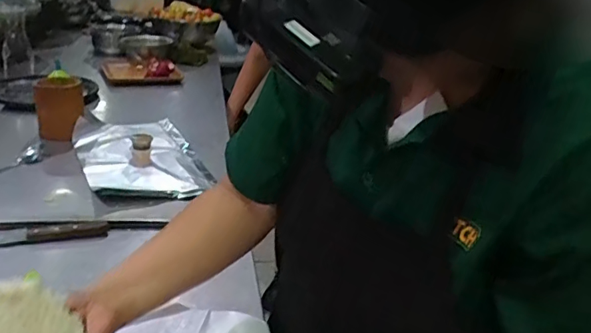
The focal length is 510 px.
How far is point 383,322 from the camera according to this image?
0.548m

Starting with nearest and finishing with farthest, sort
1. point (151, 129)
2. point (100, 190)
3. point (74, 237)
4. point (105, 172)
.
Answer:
point (74, 237), point (100, 190), point (105, 172), point (151, 129)

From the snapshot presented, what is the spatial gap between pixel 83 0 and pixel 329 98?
2.534 m

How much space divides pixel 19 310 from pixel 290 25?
0.323 m

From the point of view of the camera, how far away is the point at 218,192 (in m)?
0.662

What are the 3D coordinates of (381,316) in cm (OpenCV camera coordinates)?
(9.2, 16.1, 54.7)

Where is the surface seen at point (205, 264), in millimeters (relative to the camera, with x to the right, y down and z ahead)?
(-114, 123, 646)

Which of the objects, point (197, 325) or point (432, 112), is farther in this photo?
point (197, 325)

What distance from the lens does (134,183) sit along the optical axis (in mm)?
1024

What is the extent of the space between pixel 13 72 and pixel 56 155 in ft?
2.479

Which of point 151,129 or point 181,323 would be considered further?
point 151,129

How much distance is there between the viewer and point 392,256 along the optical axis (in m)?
0.511

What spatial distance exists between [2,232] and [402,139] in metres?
0.721

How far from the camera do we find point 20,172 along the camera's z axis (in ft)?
3.456

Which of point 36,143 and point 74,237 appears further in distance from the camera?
point 36,143

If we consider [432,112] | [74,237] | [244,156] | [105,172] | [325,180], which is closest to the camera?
[432,112]

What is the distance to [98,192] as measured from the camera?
0.969 m

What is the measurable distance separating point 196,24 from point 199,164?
1.155 meters

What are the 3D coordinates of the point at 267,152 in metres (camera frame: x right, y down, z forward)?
(-0.034, -0.018, 0.625)

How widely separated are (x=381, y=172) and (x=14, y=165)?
890mm

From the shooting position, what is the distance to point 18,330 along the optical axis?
1.379 ft

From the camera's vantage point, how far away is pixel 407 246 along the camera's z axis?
1.637 feet

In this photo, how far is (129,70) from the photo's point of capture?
1.771 m
